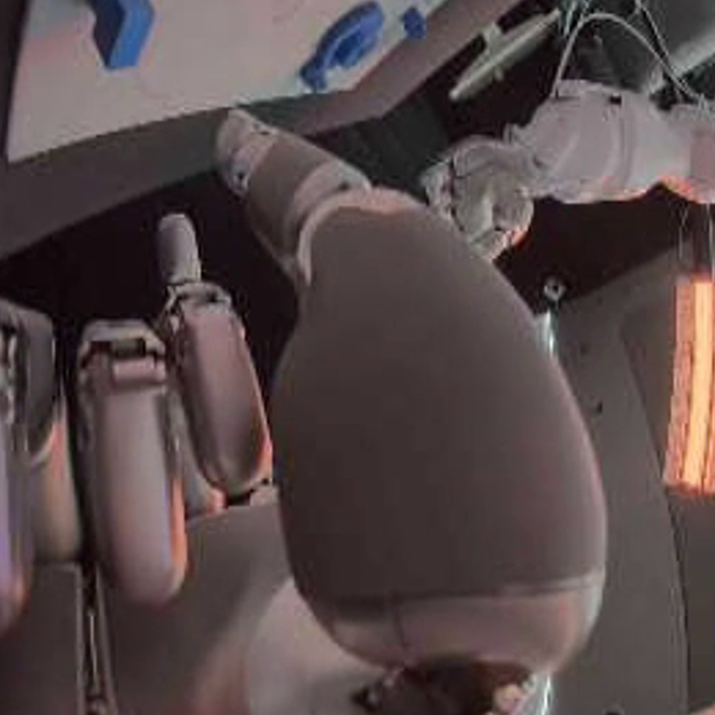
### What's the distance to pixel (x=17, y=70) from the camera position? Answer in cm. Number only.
7.7

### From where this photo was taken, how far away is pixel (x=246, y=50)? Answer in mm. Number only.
185

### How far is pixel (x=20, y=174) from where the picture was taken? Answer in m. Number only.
0.132

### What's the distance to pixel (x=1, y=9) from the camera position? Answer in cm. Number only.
5.8

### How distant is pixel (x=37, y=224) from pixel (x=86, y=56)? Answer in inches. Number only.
5.7

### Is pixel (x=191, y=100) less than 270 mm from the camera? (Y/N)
Y

